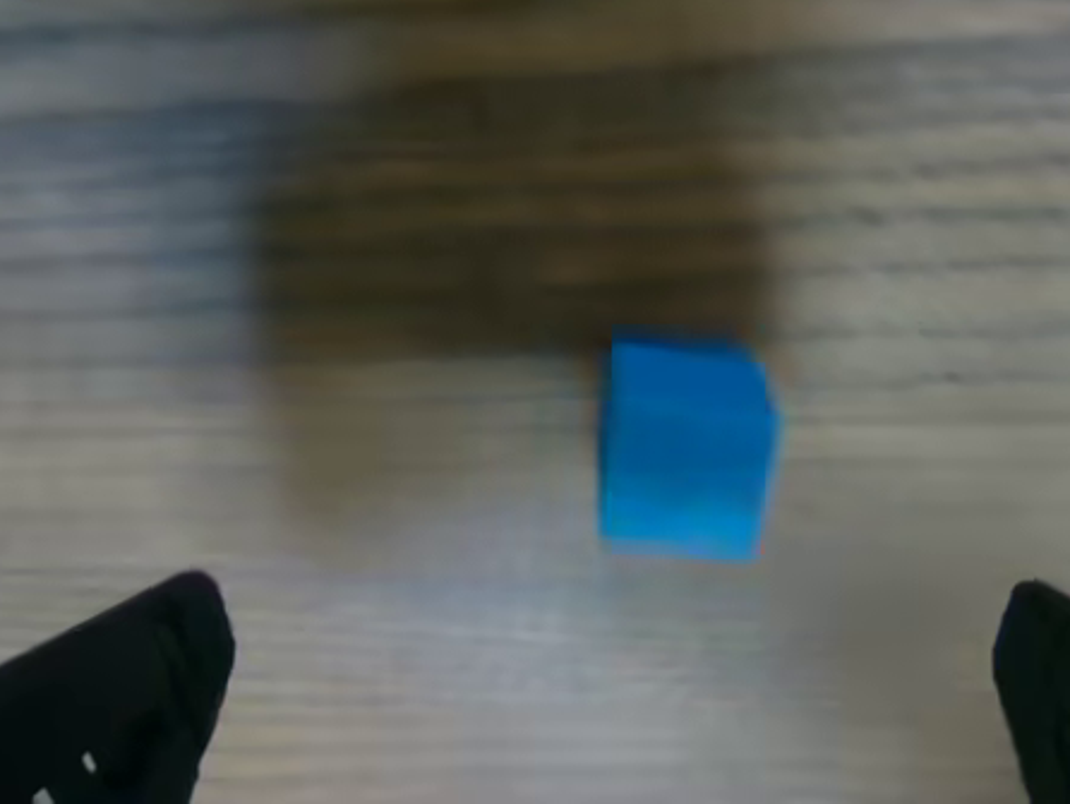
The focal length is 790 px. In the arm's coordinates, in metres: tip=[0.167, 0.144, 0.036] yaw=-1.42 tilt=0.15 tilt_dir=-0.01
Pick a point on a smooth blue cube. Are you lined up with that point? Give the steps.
Smooth blue cube: at (684, 447)
Spot straight below the gripper: (608, 506)
Error right in the image ≈ 0.012 m
Error up in the image ≈ 0.010 m
Image right, in the arm's axes = (cos(yaw), sin(yaw)) = (cos(-1.42), sin(-1.42)) = (0.150, -0.989)
Image up, in the arm's axes = (-sin(yaw), cos(yaw)) = (0.989, 0.150)
Move = error right · image right + error up · image up = 0.012 · (0.150, -0.989) + 0.010 · (0.989, 0.150) = (0.012, -0.010) m
Goal = tip + move = (0.167, 0.144) + (0.012, -0.010) = (0.179, 0.134) m
Length of the move = √(0.012² + (-0.010)²) = 0.016 m
Lined up (within 0.02 m)? 0.016 < 0.02, so yes
